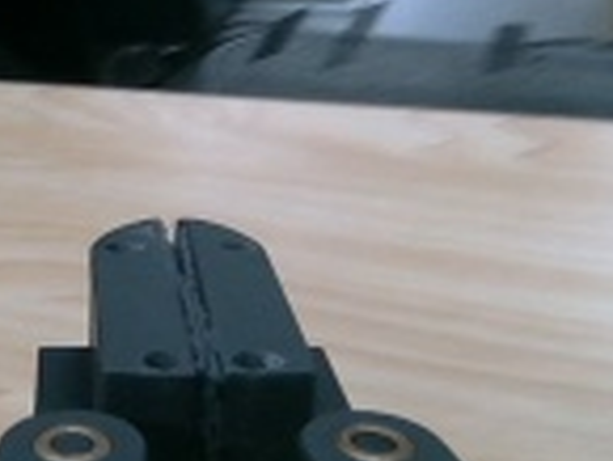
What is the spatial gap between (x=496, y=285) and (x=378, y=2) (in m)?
1.31

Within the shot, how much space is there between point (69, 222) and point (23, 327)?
62 mm

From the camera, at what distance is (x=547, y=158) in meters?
0.39

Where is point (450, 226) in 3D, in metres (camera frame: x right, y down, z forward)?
(0.051, -0.001, 0.366)

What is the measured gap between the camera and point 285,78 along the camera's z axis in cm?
146.6

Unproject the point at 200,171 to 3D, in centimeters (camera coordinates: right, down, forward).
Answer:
(-4.8, -2.6, 40.9)

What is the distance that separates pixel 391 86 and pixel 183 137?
1025mm

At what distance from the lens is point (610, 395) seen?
1.001 ft

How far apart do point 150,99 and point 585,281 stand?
222mm

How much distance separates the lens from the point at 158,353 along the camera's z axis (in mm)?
83

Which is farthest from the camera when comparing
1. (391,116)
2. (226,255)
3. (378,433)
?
(391,116)

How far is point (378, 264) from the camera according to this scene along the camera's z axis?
0.36m

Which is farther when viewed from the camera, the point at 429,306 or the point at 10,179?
the point at 10,179

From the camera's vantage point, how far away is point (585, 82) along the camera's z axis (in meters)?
1.38

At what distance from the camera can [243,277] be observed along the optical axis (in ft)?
0.32

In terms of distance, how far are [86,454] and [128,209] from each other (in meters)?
0.34

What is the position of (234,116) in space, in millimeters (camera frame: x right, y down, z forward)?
(-35, -54, 438)

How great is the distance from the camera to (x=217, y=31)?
150.6 centimetres

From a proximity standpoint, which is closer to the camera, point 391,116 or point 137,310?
point 137,310

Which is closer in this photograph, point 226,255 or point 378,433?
point 378,433

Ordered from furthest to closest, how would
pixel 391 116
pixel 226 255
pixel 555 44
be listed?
pixel 555 44 > pixel 391 116 > pixel 226 255

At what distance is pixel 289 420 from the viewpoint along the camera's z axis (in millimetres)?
82

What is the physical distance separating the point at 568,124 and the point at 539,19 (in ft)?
3.80
